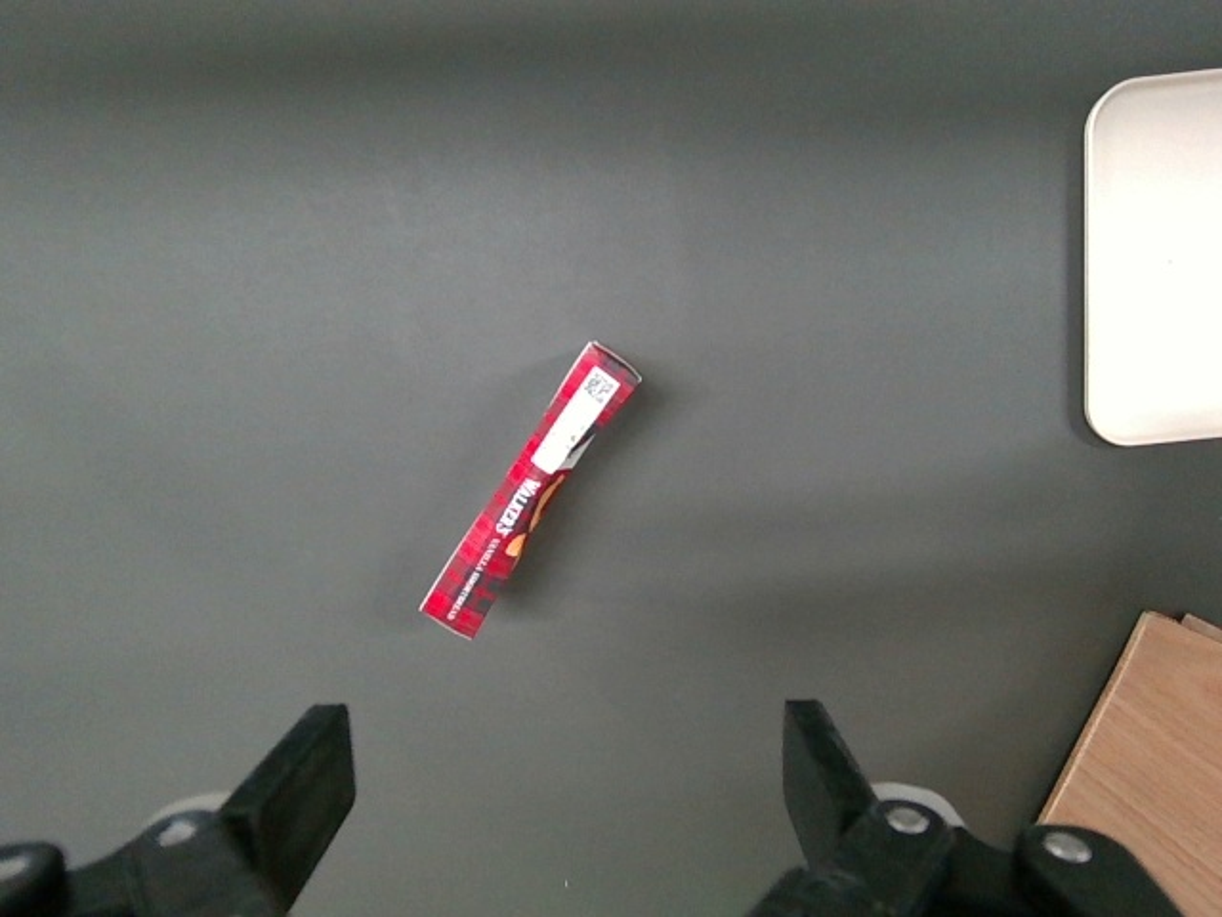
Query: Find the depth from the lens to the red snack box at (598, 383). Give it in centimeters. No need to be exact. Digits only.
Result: 47
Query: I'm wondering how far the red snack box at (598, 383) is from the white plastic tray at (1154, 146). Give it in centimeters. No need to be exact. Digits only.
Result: 44
